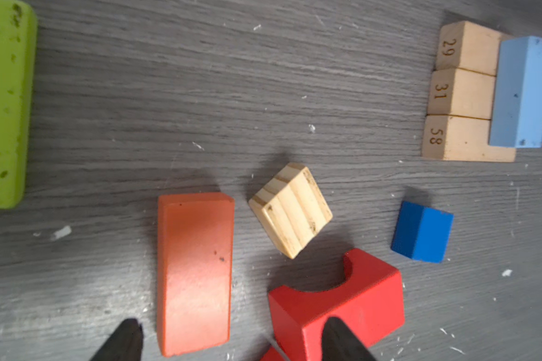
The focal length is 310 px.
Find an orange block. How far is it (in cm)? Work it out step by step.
Pixel: (193, 275)
Opposite edges: (157, 274), (231, 275)
Size in pixels = sqrt((231 - 157)^2 + (275 - 274)^2) = 74 px
True size: about 3.1 cm
Distance from the camera = focal length * true size / size in pixels = 310 * 3.1 / 74 = 13.0 cm
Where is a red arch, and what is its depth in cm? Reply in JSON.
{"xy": [364, 303], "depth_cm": 14.4}
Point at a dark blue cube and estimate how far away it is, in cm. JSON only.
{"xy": [422, 231], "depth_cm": 17.8}
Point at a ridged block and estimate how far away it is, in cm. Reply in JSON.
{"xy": [290, 210], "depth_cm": 14.1}
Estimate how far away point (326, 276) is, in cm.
17.2
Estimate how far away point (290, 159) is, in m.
0.154
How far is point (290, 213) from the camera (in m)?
0.141
